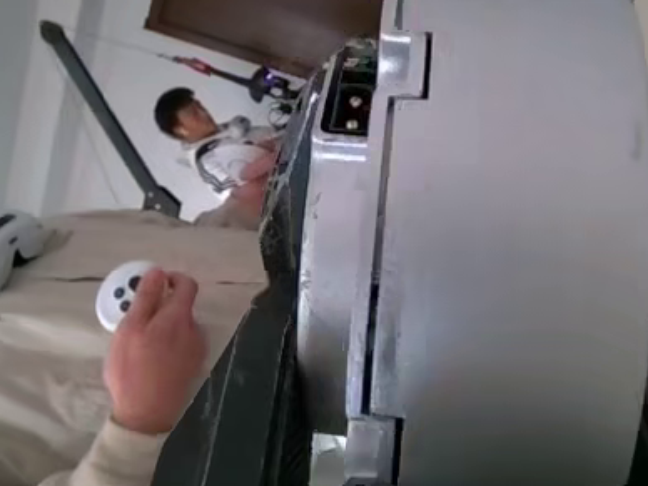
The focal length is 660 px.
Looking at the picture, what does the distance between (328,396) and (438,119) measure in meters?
0.034

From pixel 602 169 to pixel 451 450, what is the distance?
31mm

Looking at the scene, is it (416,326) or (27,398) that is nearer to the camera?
(416,326)

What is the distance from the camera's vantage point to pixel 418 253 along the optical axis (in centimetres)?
6.3

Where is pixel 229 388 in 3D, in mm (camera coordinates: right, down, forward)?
(-10, 15, 72)

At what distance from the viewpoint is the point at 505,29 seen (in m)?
0.071

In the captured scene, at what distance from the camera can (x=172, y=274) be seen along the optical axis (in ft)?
1.893

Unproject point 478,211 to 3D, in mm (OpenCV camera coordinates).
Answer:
(15, -3, 63)

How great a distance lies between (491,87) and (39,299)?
676 mm

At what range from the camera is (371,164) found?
0.211 feet

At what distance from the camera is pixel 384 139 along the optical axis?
0.065 m

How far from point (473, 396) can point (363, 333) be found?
0.012 meters

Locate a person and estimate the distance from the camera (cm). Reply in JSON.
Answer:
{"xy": [39, 393], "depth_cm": 58.9}

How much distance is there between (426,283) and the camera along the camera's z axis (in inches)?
2.46

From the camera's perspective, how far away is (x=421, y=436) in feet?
0.211

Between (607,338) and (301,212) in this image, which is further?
(301,212)

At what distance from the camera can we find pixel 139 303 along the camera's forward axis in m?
0.540

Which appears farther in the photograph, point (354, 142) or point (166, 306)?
point (166, 306)
